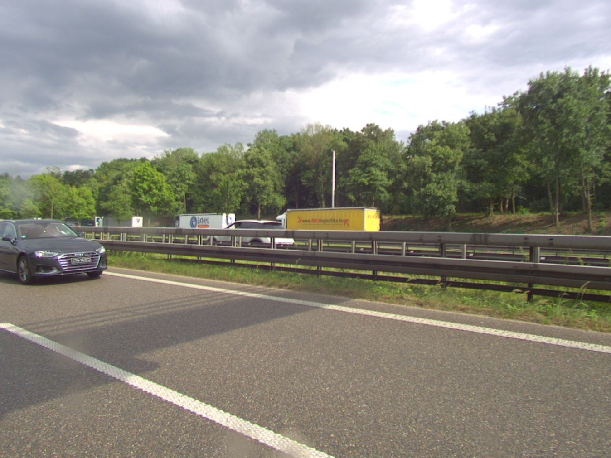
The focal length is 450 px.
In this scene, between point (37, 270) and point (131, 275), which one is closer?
point (37, 270)

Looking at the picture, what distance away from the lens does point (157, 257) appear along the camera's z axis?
13.4 metres

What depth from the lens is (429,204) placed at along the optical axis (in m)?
48.9

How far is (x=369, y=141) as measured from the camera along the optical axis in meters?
67.6

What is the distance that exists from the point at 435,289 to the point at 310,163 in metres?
70.5

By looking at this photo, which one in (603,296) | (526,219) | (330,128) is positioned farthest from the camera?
(330,128)

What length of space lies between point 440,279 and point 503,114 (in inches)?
2032

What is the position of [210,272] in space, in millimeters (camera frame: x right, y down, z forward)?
(-2296, 1023, 10782)

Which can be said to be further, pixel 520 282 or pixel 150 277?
pixel 150 277

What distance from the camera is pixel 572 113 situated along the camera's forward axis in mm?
43741

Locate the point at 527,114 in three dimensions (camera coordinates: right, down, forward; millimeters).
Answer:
(23117, -11668, 49133)

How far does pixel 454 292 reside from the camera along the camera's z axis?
319 inches

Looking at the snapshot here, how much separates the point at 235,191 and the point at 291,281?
42.3 meters

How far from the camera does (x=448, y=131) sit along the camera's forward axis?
50.8 metres

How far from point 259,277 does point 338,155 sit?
67970mm

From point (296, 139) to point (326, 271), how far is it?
68266mm

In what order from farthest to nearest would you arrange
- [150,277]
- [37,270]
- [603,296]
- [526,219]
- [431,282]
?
[526,219] > [150,277] > [37,270] > [431,282] > [603,296]

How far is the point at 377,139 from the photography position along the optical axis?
6749 cm

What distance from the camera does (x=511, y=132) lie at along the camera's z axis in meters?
54.8

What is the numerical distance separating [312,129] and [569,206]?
126ft

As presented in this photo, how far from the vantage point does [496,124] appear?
181 ft

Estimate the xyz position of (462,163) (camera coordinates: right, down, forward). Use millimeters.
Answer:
(18114, -7405, 54157)

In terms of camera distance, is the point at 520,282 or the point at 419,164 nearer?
the point at 520,282
